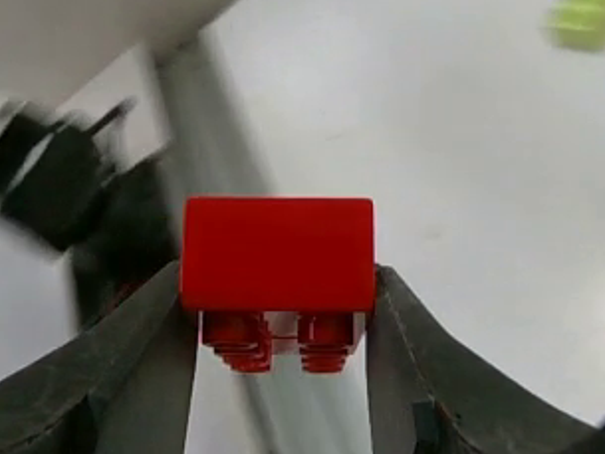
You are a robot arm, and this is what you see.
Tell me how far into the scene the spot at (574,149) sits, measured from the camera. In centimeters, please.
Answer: Roughly 43.5 cm
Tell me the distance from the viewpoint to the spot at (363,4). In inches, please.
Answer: Roughly 24.6 in
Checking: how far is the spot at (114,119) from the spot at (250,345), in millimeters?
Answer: Roughly 650 mm
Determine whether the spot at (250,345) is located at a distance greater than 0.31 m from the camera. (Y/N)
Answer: N
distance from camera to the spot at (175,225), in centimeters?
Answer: Roughly 61.7 cm
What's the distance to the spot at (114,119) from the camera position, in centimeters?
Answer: Roughly 75.4 cm
